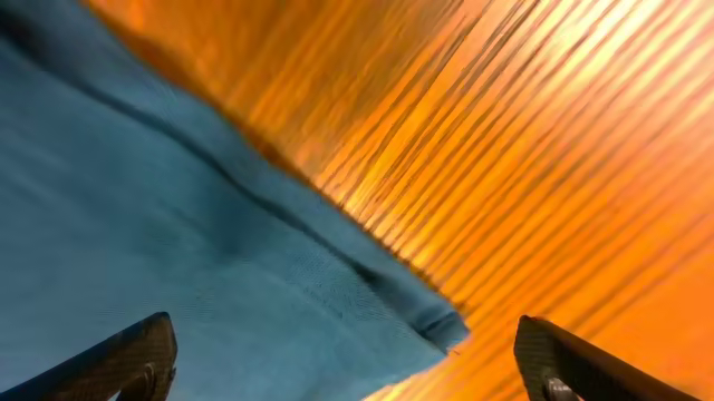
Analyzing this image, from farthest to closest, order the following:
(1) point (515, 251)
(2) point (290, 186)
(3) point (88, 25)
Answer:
(1) point (515, 251), (2) point (290, 186), (3) point (88, 25)

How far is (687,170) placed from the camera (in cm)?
12.5

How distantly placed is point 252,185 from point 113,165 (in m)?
0.036

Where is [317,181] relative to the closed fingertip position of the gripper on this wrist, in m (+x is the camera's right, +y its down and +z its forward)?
(-0.010, -0.040, 0.012)

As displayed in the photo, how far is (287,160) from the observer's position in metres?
0.102

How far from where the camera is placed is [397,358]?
143mm

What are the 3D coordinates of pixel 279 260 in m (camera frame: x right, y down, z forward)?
(-0.024, 0.020, 0.117)

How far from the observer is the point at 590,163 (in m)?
0.118

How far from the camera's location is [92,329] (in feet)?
0.396

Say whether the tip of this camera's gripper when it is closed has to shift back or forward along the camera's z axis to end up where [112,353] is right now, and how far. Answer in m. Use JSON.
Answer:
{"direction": "back", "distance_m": 0.025}

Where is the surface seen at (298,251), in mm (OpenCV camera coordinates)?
(-18, 17, 117)

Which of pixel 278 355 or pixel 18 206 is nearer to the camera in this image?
pixel 18 206

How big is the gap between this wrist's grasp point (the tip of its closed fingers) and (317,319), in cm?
4.1

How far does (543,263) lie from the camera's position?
5.41 inches

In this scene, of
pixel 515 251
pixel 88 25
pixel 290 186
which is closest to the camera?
pixel 88 25

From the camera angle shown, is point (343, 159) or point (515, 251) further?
point (515, 251)

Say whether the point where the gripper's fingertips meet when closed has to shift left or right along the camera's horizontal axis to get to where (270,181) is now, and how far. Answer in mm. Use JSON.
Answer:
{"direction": "left", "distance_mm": 23}

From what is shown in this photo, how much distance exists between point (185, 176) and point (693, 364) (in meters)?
0.261

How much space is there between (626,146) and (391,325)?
0.333ft

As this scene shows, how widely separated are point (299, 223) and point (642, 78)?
11.0cm

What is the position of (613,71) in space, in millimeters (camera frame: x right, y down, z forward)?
(75, -37, 103)

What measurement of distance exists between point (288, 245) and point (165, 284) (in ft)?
0.137

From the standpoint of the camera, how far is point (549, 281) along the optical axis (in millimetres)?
143

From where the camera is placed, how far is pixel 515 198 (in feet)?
0.395

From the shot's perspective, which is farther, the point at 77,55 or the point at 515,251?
the point at 515,251

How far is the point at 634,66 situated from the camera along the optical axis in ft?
0.339

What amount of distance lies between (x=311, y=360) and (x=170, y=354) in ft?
0.209
